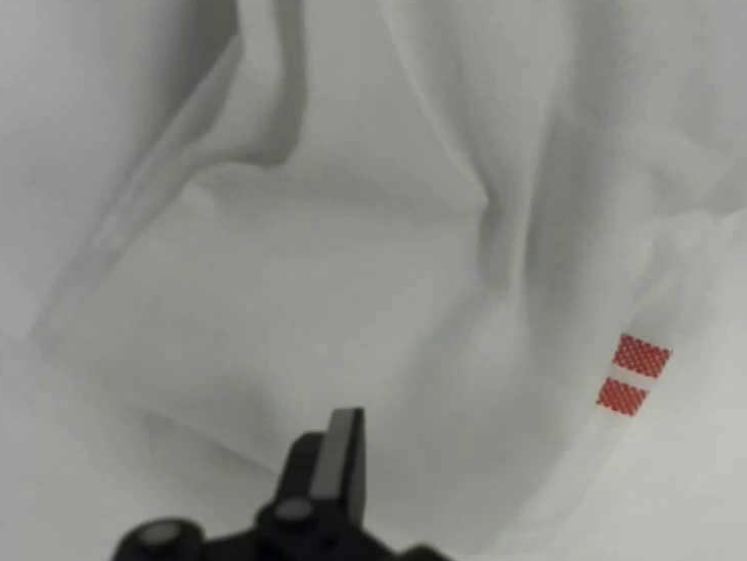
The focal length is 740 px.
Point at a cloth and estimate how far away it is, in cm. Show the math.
Pixel: (408, 238)
Opposite edges: (224, 57), (681, 342)
Apparent span = √((681 - 224)² + (342 - 57)²) = 539 px
Physical span ≈ 15.9 cm
Depth = focal length × physical span / apparent span = 740 × 15.9 / 539 = 21.8 cm
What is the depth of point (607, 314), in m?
0.230
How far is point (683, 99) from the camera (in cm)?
20.6
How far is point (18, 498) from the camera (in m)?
0.220
